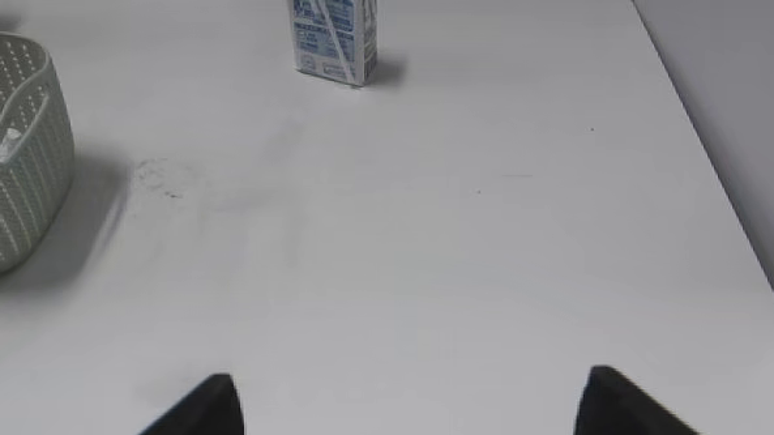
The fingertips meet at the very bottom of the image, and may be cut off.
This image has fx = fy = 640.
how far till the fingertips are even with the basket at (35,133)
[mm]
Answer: 313 mm.
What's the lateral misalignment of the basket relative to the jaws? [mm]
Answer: Left 230 mm.
